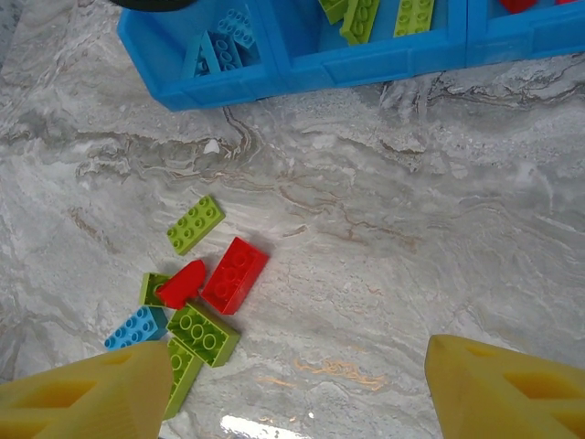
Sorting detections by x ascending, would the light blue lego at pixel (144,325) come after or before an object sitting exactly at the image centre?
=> Before.
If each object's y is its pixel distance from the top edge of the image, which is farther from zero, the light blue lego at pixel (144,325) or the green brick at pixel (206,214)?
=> The light blue lego.
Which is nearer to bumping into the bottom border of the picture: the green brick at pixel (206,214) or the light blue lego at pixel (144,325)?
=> The light blue lego.
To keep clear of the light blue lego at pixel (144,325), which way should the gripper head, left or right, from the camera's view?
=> Right.
